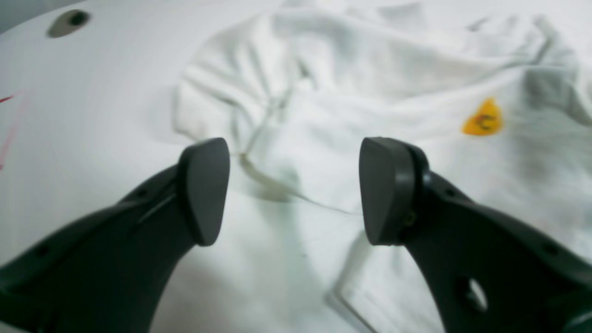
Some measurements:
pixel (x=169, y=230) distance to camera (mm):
79
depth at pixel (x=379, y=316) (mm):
154
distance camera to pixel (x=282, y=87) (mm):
204
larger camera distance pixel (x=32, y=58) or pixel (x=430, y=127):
pixel (x=32, y=58)
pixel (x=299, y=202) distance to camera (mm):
200
